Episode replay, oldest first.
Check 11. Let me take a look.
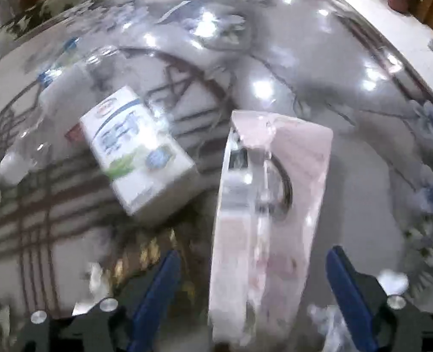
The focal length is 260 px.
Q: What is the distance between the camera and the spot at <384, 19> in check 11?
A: Roughly 149.0 cm from the viewpoint.
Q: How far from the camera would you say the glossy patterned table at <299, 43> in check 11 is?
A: It's about 26.6 cm away.
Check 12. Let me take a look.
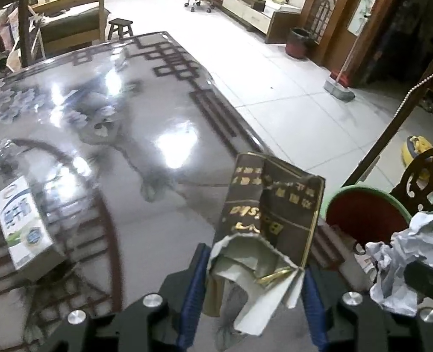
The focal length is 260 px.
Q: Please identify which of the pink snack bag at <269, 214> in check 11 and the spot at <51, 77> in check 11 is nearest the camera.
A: The pink snack bag at <269, 214> in check 11 is the nearer one.
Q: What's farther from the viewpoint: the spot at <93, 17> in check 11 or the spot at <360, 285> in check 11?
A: The spot at <93, 17> in check 11, I'd say.
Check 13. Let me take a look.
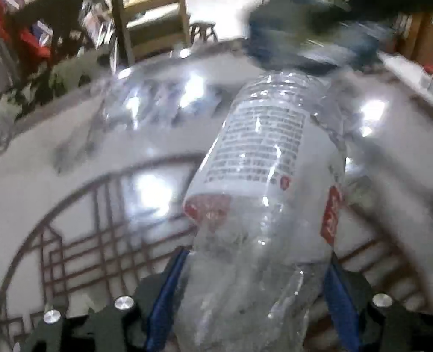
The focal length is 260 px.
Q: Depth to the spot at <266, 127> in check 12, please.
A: Maybe 156.5 cm.
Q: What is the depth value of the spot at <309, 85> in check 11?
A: 23.6 cm, roughly.
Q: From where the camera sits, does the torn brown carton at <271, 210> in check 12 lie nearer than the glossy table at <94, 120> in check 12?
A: Yes
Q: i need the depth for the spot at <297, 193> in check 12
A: 11.1 cm.
